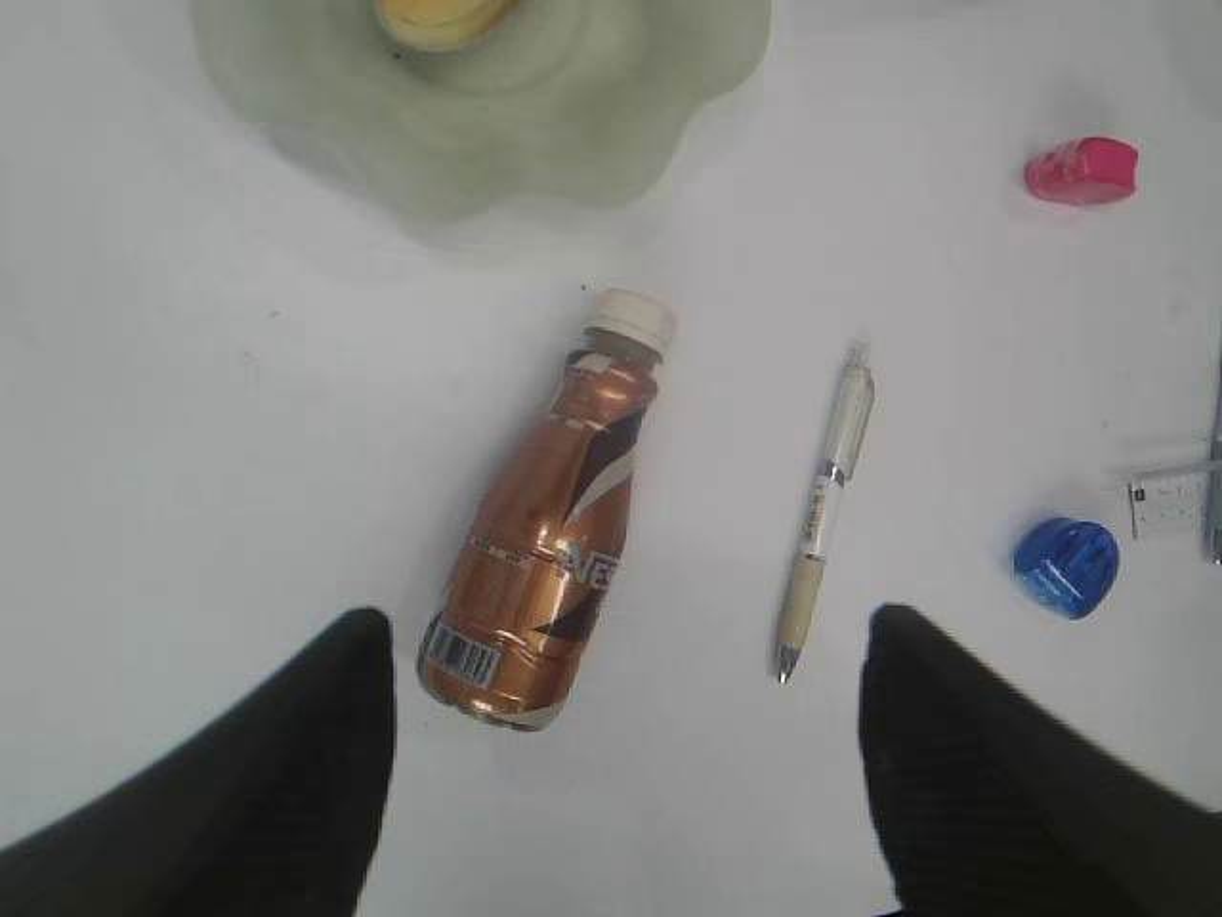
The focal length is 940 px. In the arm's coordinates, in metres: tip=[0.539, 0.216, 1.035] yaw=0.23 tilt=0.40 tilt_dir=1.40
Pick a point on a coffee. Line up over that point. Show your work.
Coffee: pixel (550, 554)
Where the gripper would land: (520, 517)
Offset right in the image ~ 0.010 m
Offset up in the image ~ -0.013 m
Image right, in the arm's axes = (cos(yaw), sin(yaw)) = (cos(0.23), sin(0.23)) = (0.974, 0.228)
Image up, in the arm's axes = (-sin(yaw), cos(yaw)) = (-0.228, 0.974)
Move = offset right * image right + offset up * image up = 0.010 * (0.974, 0.228) + (-0.013) * (-0.228, 0.974) = (0.013, -0.010) m
Target = tip + move = (0.539, 0.216) + (0.013, -0.010) = (0.552, 0.206) m
Length of the move = sqrt(0.013**2 + (-0.010)**2) = 0.016 m
Lined up before moving (within 0.02 m)? 0.016 < 0.02, so yes
